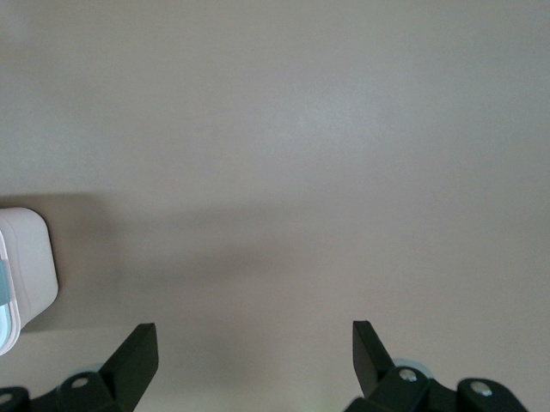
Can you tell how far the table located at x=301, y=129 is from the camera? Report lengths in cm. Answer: approx. 57.9 cm
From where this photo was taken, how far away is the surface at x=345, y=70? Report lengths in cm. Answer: approx. 56.3 cm
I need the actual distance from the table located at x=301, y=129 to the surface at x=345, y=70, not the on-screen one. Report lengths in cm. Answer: approx. 12.2 cm
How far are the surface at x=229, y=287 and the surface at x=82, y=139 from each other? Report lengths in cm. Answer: approx. 37.5 cm
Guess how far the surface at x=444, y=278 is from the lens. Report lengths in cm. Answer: approx. 61.5 cm
